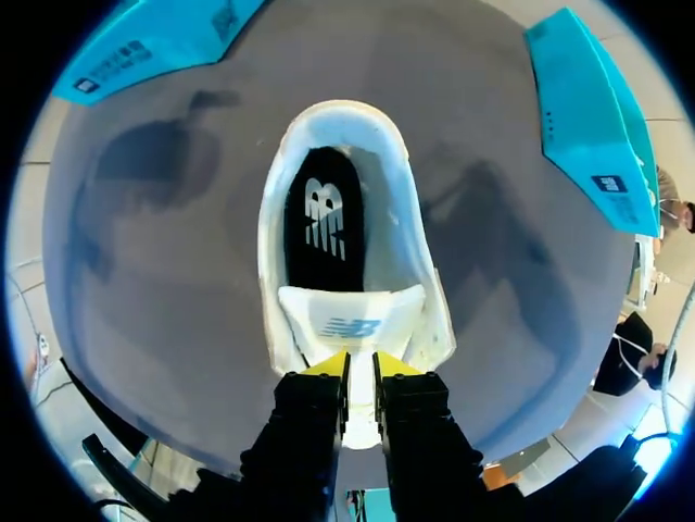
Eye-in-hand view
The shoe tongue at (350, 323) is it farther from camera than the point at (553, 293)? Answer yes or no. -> no
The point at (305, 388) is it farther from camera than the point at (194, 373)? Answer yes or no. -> no
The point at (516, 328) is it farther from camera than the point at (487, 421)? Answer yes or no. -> no
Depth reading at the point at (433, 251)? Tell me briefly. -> Close to 0.210 metres.
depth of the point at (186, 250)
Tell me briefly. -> Maybe 0.174 metres.
